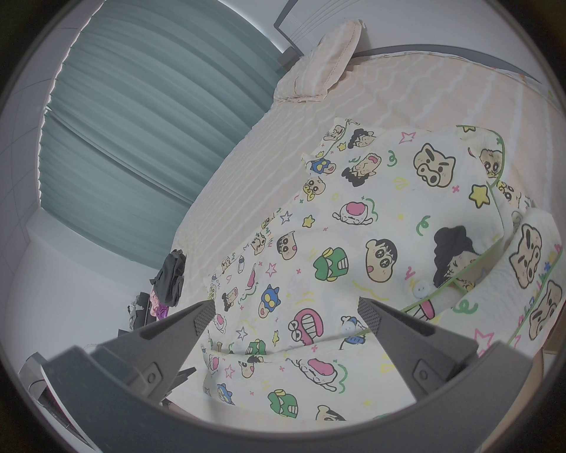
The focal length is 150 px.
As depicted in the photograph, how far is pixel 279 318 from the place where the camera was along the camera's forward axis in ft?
0.65

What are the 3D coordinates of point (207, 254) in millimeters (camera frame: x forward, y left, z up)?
(498, 261, -97)

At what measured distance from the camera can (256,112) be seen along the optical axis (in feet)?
3.89

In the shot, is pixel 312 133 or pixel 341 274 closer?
pixel 341 274

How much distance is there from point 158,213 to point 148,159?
0.64 m

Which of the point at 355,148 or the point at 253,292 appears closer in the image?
the point at 355,148

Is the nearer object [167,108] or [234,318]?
[234,318]

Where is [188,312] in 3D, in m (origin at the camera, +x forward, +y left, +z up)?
(0.065, 0.049, -0.044)

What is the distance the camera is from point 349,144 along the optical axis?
236mm

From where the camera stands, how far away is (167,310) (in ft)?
2.08

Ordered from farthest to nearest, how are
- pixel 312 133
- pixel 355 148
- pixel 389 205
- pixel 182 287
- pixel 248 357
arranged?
pixel 182 287 > pixel 312 133 > pixel 355 148 > pixel 248 357 > pixel 389 205

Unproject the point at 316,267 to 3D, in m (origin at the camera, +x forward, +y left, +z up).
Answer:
(0.199, -0.046, -0.054)

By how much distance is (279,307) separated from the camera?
21.0 centimetres

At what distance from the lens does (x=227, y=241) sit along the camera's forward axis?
426 millimetres

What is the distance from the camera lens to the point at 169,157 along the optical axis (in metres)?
1.18

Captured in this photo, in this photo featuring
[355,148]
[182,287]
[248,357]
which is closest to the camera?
[248,357]

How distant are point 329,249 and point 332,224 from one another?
0.04m

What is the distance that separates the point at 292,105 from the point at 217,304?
0.83 metres

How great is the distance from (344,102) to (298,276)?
44.9 centimetres

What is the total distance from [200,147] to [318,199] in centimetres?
147.1

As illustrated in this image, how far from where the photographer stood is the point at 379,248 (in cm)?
14.9

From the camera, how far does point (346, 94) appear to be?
0.34 meters

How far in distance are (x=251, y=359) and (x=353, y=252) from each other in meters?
0.20
